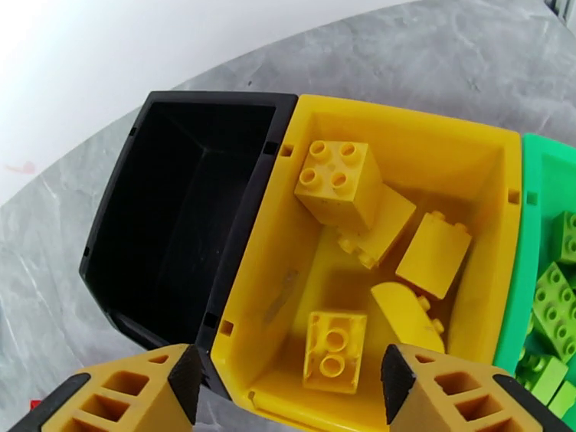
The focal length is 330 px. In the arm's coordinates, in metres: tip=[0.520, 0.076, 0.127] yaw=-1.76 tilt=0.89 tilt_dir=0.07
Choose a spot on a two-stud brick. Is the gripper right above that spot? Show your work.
Two-stud brick: pixel (332, 349)
Where the gripper would land: (338, 343)
Offset right in the image ~ -0.004 m
Offset up in the image ~ -0.003 m
Image right, in the arm's axes = (cos(yaw), sin(yaw)) = (cos(-1.76), sin(-1.76)) = (-0.188, -0.982)
Image up, in the arm's axes = (-sin(yaw), cos(yaw)) = (0.982, -0.188)
Move = offset right * image right + offset up * image up = -0.004 * (-0.188, -0.982) + (-0.003) * (0.982, -0.188) = (-0.002, 0.004) m
New position = tip + move = (0.520, 0.076) + (-0.002, 0.004) = (0.518, 0.080) m
Distance to move = sqrt((-0.002)**2 + 0.004**2) = 0.004 m
Lined up (within 0.02 m)? 0.004 < 0.02, so yes
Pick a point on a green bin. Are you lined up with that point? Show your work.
Green bin: pixel (529, 234)
Where the gripper would land: (338, 343)
Offset right in the image ~ 0.096 m
Offset up in the image ~ 0.038 m
Image right, in the arm's axes = (cos(yaw), sin(yaw)) = (cos(-1.76), sin(-1.76)) = (-0.188, -0.982)
Image up, in the arm's axes = (-sin(yaw), cos(yaw)) = (0.982, -0.188)
Move = offset right * image right + offset up * image up = 0.096 * (-0.188, -0.982) + 0.038 * (0.982, -0.188) = (0.019, -0.101) m
New position = tip + move = (0.520, 0.076) + (0.019, -0.101) = (0.539, -0.025) m
Distance to move = sqrt(0.019**2 + (-0.101)**2) = 0.103 m
Lined up (within 0.02 m)? 0.103 >= 0.02, so no
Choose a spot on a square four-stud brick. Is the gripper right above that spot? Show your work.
Square four-stud brick: pixel (338, 173)
Where the gripper would land: (338, 343)
Offset right in the image ~ 0.010 m
Offset up in the image ~ 0.079 m
Image right, in the arm's axes = (cos(yaw), sin(yaw)) = (cos(-1.76), sin(-1.76)) = (-0.188, -0.982)
Image up, in the arm's axes = (-sin(yaw), cos(yaw)) = (0.982, -0.188)
Move = offset right * image right + offset up * image up = 0.010 * (-0.188, -0.982) + 0.079 * (0.982, -0.188) = (0.076, -0.025) m
New position = tip + move = (0.520, 0.076) + (0.076, -0.025) = (0.596, 0.051) m
Distance to move = sqrt(0.076**2 + (-0.025)**2) = 0.080 m
Lined up (within 0.02 m)? 0.080 >= 0.02, so no
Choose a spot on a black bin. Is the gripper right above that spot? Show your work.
Black bin: pixel (219, 100)
Where the gripper would land: (338, 343)
Offset right in the image ~ -0.056 m
Offset up in the image ~ 0.138 m
Image right, in the arm's axes = (cos(yaw), sin(yaw)) = (cos(-1.76), sin(-1.76)) = (-0.188, -0.982)
Image up, in the arm's axes = (-sin(yaw), cos(yaw)) = (0.982, -0.188)
Move = offset right * image right + offset up * image up = -0.056 * (-0.188, -0.982) + 0.138 * (0.982, -0.188) = (0.146, 0.029) m
New position = tip + move = (0.520, 0.076) + (0.146, 0.029) = (0.666, 0.105) m
Distance to move = sqrt(0.146**2 + 0.029**2) = 0.149 m
Lined up (within 0.02 m)? 0.149 >= 0.02, so no
